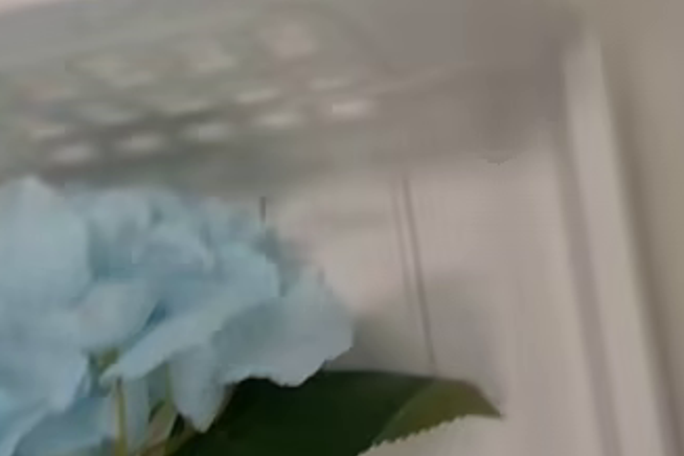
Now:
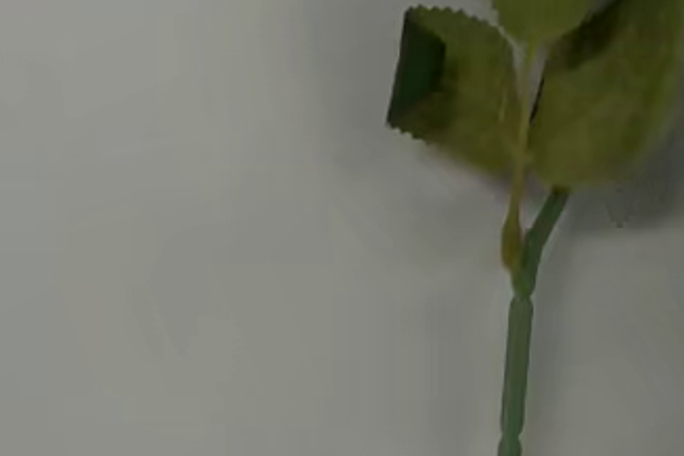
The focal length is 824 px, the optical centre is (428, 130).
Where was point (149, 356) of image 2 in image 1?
out of view
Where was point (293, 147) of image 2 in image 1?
out of view
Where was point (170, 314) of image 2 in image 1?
out of view
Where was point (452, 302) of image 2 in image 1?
out of view
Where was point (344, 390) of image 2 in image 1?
out of view
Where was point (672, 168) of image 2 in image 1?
out of view
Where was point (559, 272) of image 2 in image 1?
out of view
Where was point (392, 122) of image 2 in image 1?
out of view
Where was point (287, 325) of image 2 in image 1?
out of view
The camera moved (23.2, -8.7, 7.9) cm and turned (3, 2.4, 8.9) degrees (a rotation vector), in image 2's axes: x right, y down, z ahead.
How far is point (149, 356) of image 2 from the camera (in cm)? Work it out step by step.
Match in image 1: out of view, so can't triangulate
Depth ≈ 20.2 cm
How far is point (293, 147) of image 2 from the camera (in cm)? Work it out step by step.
Match in image 1: out of view, so can't triangulate
Depth ≈ 20.5 cm
